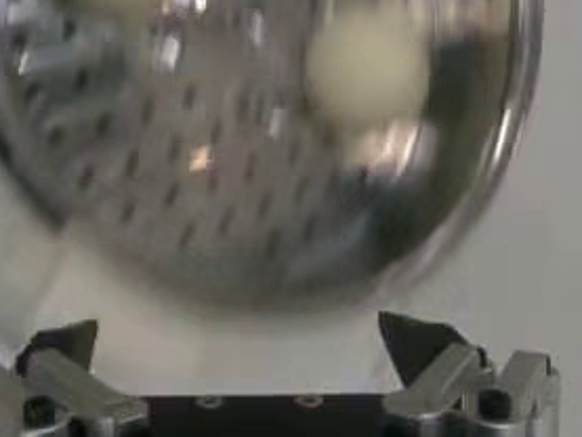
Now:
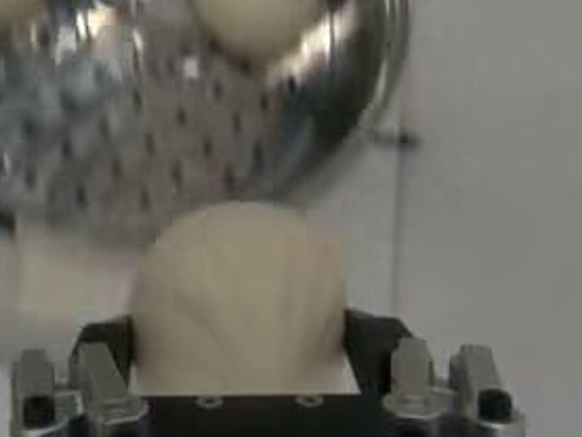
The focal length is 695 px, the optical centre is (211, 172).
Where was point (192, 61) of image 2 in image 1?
[280, 114]
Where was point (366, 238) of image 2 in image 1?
[358, 326]
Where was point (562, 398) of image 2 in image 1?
out of view
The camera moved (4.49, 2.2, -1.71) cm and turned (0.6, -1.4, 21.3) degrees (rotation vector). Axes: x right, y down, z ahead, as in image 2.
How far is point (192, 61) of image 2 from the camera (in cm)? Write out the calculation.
Match in image 1: (280, 114)
Lens distortion: small
Corrected for the turn = (280, 114) rotated by (-0.6, 1.4, -21.3) degrees = (272, 97)
Disparity in x = 272 − 192 = 80 px
Pixels from centre = 272 − 211 = 61 px
Depth = (focal length × move right − pixels from centre × move ahead) / disparity = (695 × 4.49 − 61 × (-1.71)) / 80 = (3120.55 − (-104.31)) / 80 = 3224.86 / 80 = 40.3 cm
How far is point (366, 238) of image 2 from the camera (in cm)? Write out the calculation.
Match in image 1: (358, 326)
Lens distortion: small
Corrected for the turn = (358, 326) rotated by (-0.6, 1.4, -21.3) degrees = (424, 267)
Disparity in x = 424 − 366 = 58 px
Pixels from centre = 424 − 211 = 213 px
Depth = (focal length × move right − pixels from centre × move ahead) / disparity = (695 × 4.49 − 213 × (-1.71)) / 58 = (3120.55 − (-364.23)) / 58 = 3484.78 / 58 = 60.1 cm
